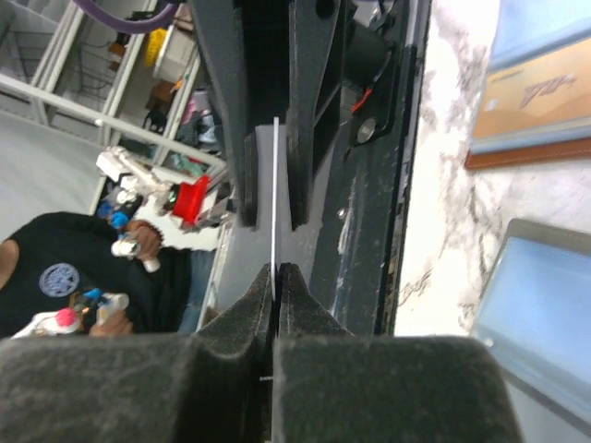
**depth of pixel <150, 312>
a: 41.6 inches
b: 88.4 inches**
a

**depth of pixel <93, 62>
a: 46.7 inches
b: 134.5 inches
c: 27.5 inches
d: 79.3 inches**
d

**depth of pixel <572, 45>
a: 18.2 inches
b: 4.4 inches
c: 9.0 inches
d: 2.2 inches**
c

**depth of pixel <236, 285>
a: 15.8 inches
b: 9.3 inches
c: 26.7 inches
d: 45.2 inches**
c

